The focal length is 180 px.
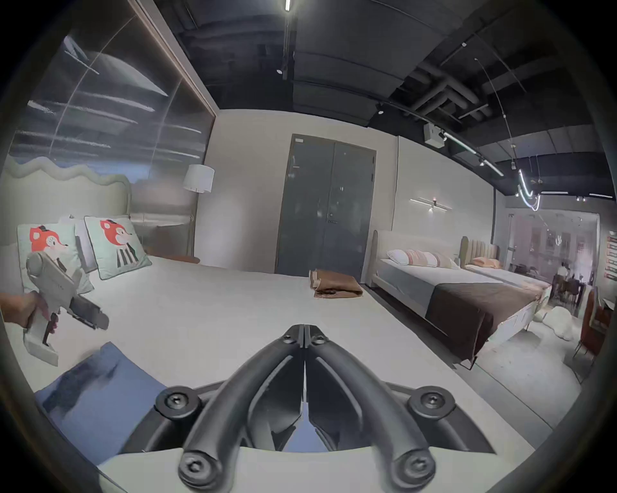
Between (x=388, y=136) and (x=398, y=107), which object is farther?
(x=388, y=136)

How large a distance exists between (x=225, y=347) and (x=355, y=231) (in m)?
2.72

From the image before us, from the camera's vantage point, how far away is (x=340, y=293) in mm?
927

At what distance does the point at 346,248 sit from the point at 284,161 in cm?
170.3

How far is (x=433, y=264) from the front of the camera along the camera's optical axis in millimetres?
2452

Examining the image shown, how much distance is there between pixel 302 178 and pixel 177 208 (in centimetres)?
188.0

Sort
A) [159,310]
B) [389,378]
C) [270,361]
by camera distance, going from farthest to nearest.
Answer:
1. [159,310]
2. [389,378]
3. [270,361]

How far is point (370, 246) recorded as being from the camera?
294.5 cm

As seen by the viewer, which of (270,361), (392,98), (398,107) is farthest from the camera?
(392,98)

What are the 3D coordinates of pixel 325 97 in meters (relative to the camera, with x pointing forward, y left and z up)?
(2.067, -0.243, 2.184)

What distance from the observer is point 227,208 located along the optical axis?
2.60 m

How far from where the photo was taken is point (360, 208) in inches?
112.46

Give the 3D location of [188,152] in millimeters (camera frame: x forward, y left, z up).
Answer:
(1973, 1679, 1323)

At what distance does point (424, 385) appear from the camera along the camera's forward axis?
322 millimetres

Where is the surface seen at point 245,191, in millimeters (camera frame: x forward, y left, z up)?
(2609, 968, 864)

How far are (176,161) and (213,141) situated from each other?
0.95m

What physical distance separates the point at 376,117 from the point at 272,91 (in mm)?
1931

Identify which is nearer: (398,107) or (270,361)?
(270,361)

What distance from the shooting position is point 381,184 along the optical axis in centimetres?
283.2

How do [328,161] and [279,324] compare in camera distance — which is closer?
[279,324]

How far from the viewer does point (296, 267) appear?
2.87m

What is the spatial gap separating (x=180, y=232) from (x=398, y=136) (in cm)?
397.0

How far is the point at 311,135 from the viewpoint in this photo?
2.61 m
